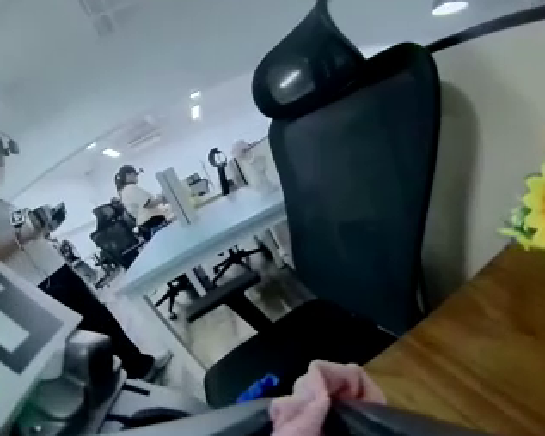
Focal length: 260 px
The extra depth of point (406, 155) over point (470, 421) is 24.6 cm.
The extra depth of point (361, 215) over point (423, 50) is 20.2 cm.
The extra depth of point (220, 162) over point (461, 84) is 202.3 cm.
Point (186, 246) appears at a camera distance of 92.7 cm.
